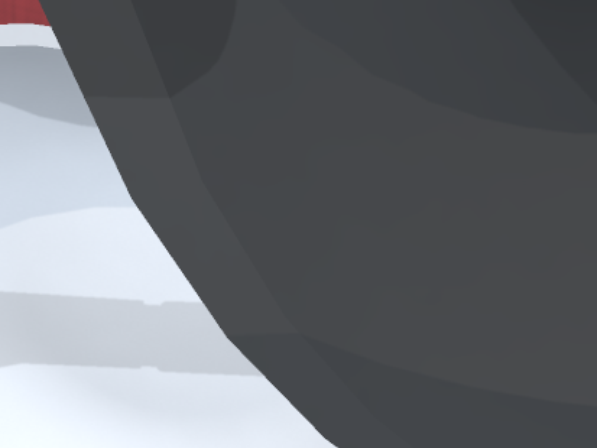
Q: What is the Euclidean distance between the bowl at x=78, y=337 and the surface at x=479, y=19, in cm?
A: It's about 13.4 centimeters.
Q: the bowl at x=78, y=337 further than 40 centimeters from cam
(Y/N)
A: N
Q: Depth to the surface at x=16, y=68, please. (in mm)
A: That's 111 millimeters.
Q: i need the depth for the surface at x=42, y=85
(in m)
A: About 0.119 meters from the camera.
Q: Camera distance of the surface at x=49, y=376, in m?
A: The surface at x=49, y=376 sits about 0.185 meters away.
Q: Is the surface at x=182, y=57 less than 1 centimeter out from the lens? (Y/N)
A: N
